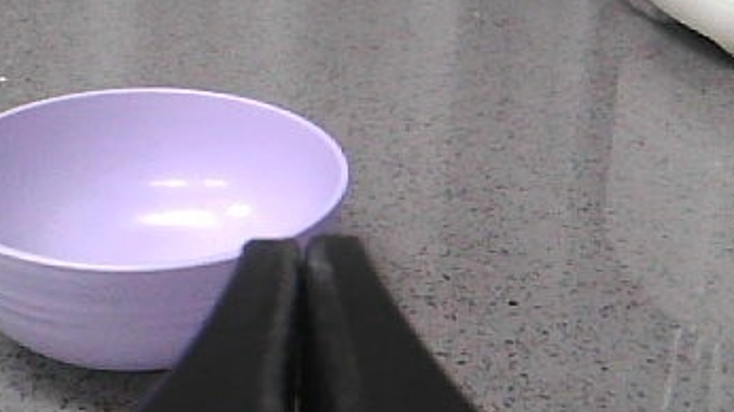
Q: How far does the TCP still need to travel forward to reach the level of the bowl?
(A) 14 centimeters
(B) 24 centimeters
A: (B)
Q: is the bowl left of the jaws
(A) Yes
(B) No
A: (A)
